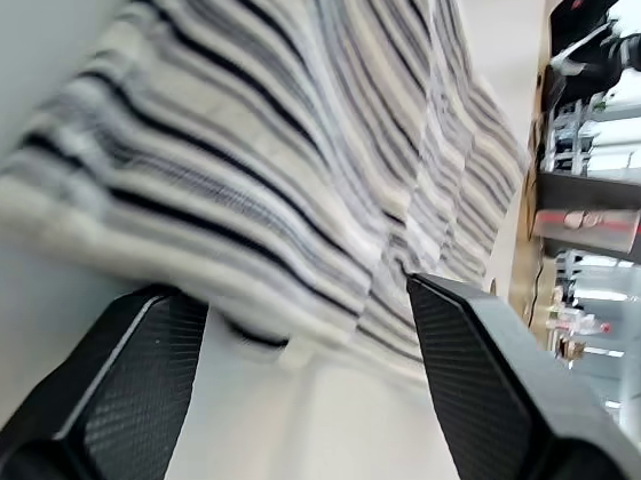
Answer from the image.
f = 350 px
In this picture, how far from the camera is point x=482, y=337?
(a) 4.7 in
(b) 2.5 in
(b) 2.5 in
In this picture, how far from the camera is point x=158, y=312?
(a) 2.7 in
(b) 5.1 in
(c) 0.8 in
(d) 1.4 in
(a) 2.7 in
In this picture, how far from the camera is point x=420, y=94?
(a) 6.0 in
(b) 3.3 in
(a) 6.0 in
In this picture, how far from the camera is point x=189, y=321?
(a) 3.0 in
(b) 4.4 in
(a) 3.0 in
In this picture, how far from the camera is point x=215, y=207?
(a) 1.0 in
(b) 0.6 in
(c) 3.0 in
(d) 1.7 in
(c) 3.0 in
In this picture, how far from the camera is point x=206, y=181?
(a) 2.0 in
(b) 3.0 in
(b) 3.0 in
